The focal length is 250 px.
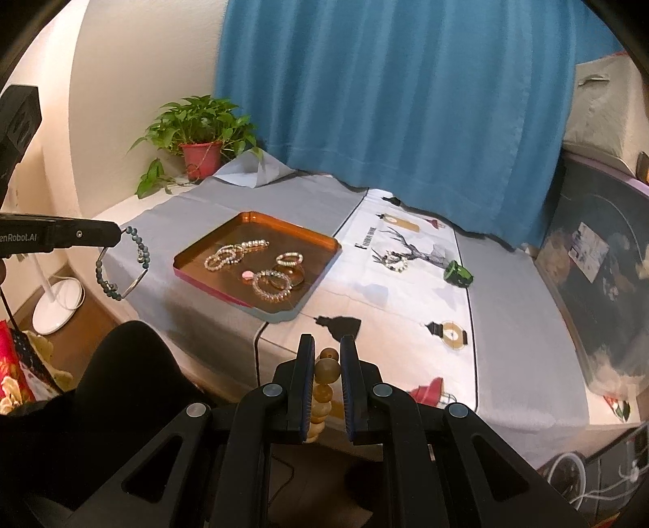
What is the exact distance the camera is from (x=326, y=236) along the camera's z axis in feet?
1.730

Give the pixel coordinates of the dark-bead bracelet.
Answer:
(122, 264)

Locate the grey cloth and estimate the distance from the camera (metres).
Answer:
(284,195), 0.720 metres

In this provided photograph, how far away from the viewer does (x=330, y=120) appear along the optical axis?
0.749 meters

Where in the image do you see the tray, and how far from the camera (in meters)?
(284,228), 0.552 meters

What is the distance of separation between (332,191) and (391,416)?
802 mm

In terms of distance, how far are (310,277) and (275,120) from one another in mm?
640

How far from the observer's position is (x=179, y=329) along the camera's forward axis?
1.271 feet

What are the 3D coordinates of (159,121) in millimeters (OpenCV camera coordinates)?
(-559, -515, 586)

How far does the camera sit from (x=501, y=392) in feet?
0.931

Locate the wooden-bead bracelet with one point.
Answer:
(327,372)

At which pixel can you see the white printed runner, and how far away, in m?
(406, 301), 0.424 m

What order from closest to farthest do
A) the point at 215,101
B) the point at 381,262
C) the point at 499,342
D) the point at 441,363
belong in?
the point at 441,363 → the point at 499,342 → the point at 381,262 → the point at 215,101

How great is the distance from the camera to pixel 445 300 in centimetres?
44.2

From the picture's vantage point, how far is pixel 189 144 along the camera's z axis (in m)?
0.630

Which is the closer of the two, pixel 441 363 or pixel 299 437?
pixel 299 437

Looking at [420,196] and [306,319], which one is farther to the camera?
[420,196]

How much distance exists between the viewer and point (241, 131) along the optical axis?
68.2 cm

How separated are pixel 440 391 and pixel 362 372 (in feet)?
0.880

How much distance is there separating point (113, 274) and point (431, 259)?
0.762 meters

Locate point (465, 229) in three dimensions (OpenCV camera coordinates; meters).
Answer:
(0.442, -0.143, 0.693)

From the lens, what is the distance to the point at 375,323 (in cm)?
37.1
